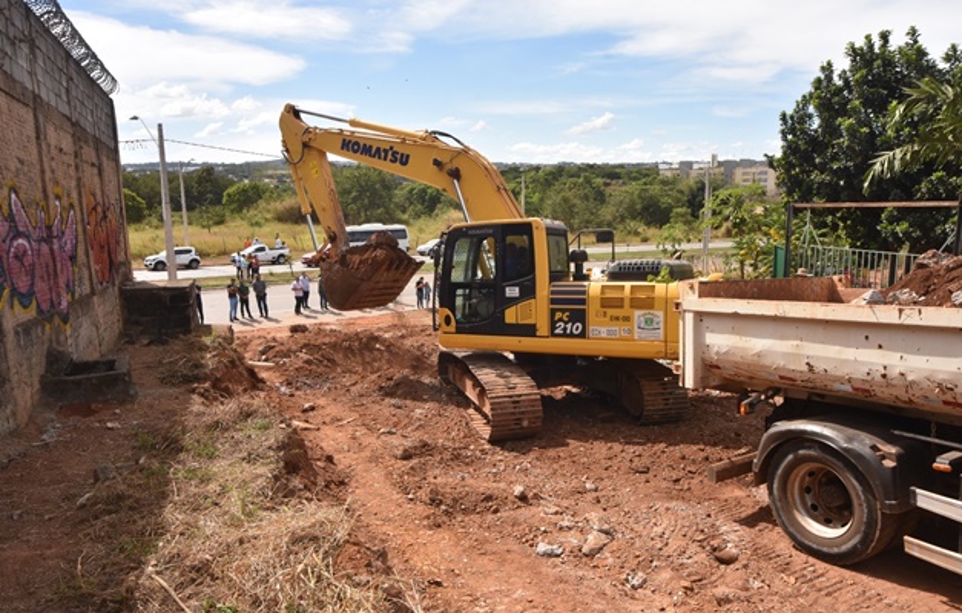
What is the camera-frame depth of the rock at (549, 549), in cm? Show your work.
Edge pixels: (535, 547), (563, 553)
Real span parallel to the image plane ≈ 22.4 cm
Span in pixels = √((563 - 535)² + (553 - 547)²) = 29 px
Focal length ≈ 720 px
Depth = focal length × real span / span in pixels = 720 × 22.4 / 29 = 556.1 cm
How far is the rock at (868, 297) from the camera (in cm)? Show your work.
Edge pixels: (851, 300), (885, 300)
Real span parallel to the image plane ≈ 27.2 cm
Span in pixels = 885 - 851 = 34 px
Depth = focal length × real span / span in pixels = 720 × 27.2 / 34 = 576.0 cm
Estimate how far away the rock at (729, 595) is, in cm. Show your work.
Edge pixels: (712, 597), (743, 592)
Real span parallel to the image plane ≈ 21.5 cm
Span in pixels = √((743 - 712)² + (597 - 592)²) = 31 px
Depth = focal length × real span / span in pixels = 720 × 21.5 / 31 = 499.4 cm
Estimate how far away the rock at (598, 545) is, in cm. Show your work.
Edge pixels: (583, 555), (605, 533)
Real span parallel to the image plane ≈ 24.9 cm
Span in pixels = √((605 - 583)² + (555 - 533)²) = 31 px
Depth = focal length × real span / span in pixels = 720 × 24.9 / 31 = 578.3 cm
